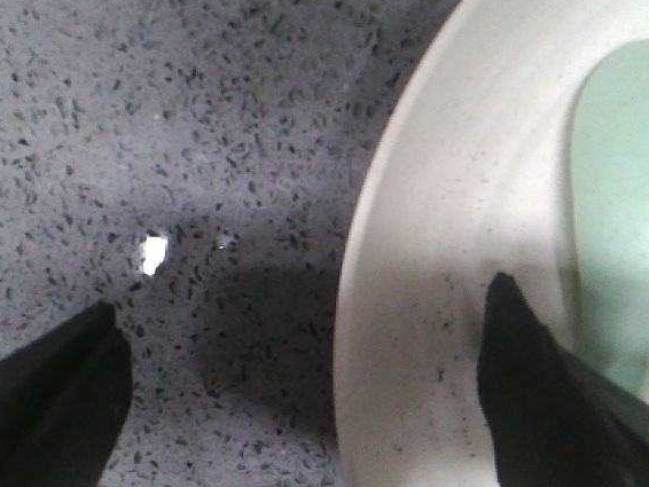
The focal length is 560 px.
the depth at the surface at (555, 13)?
Roughly 11.3 cm.
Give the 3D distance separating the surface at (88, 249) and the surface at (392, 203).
About 7.5 cm, straight-line.
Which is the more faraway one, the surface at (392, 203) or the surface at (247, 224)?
The surface at (247, 224) is the more distant one.
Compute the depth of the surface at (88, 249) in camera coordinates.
Depth: 13.6 cm.
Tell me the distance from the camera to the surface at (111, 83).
About 13.1 cm.
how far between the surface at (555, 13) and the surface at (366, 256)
Roughly 6.2 cm in a straight line.
